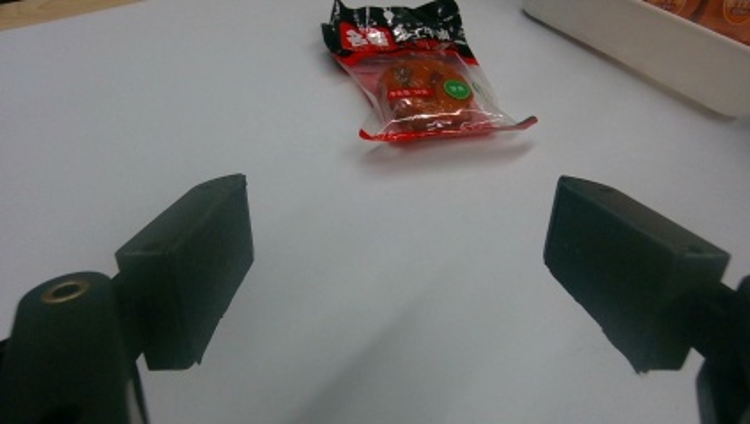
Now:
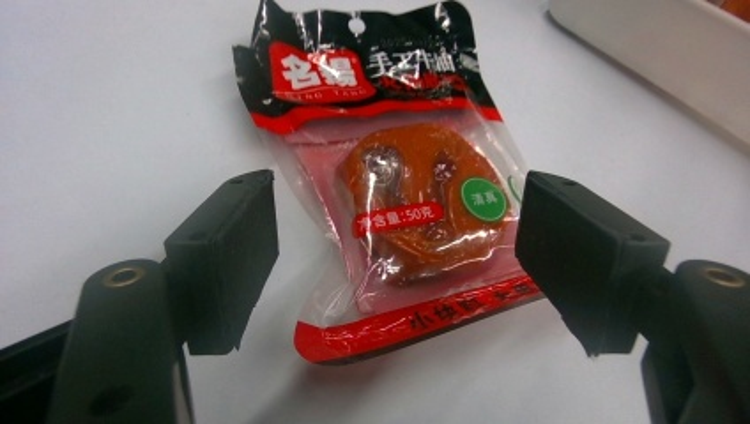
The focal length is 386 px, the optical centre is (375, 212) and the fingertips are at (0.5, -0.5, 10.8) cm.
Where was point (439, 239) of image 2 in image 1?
[431, 103]
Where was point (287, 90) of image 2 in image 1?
[349, 47]
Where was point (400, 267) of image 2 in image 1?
[409, 112]
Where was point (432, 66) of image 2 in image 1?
[435, 36]
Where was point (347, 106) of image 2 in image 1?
[383, 53]
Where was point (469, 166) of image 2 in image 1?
[450, 76]
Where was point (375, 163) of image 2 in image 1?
[399, 73]
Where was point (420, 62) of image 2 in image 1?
[427, 34]
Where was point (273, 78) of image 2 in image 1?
[341, 40]
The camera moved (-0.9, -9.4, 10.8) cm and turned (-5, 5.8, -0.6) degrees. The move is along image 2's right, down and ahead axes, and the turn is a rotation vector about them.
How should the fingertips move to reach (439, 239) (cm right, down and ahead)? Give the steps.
Match in image 1: (431, 103)
Lens distortion: small
Corrected for the turn = (431, 103) rotated by (5, -5.8, 0.6) degrees = (394, 67)
Disparity in y = 67 − 239 = -172 px
Pixels from centre = 67 − 212 = -145 px
Depth = (focal length × move down − pixels from centre × move ahead) ÷ disparity = (386 × (-9.4) − (-145) × 10.8) ÷ (-172) = (-3628.4 − (-1566)) ÷ (-172) = -2062.4 ÷ (-172) = 12.0 cm
Right of the camera = (x − centre x) × depth ÷ focal length = (439 − 375) × 12.0 ÷ 386 = 2.0 cm
Down from the camera = (y − centre y) × depth ÷ focal length = (239 − 212) × 12.0 ÷ 386 = 0.8 cm
Offset = (right, down, depth) − fingertips = (2.0, 0.8, 12.0) − (0.5, -0.5, 10.8) = (1.5, 1.3, 1.2) cm
Between the fingers? maybe
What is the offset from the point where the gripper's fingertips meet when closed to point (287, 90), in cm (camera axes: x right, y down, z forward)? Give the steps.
Match in image 1: (349, 47)
Lens distortion: small
Corrected for the turn = (349, 47) rotated by (5, -5.8, 0.6) degrees = (309, 3)
Disparity in y = 3 − 90 = -87 px
Pixels from centre = 3 − 212 = -209 px
Depth = (focal length × move down − pixels from centre × move ahead) ÷ disparity = (386 × (-9.4) − (-209) × 10.8) ÷ (-87) = (-3628.4 − (-2257.2)) ÷ (-87) = -1371.2 ÷ (-87) = 15.8 cm
Right of the camera = (x − centre x) × depth ÷ focal length = (287 − 375) × 15.8 ÷ 386 = -3.6 cm
Down from the camera = (y − centre y) × depth ÷ focal length = (90 − 212) × 15.8 ÷ 386 = -5.0 cm
Offset = (right, down, depth) − fingertips = (-3.6, -5.0, 15.8) − (0.5, -0.5, 10.8) = (-4.1, -4.5, 5.0) cm
Between the fingers? no
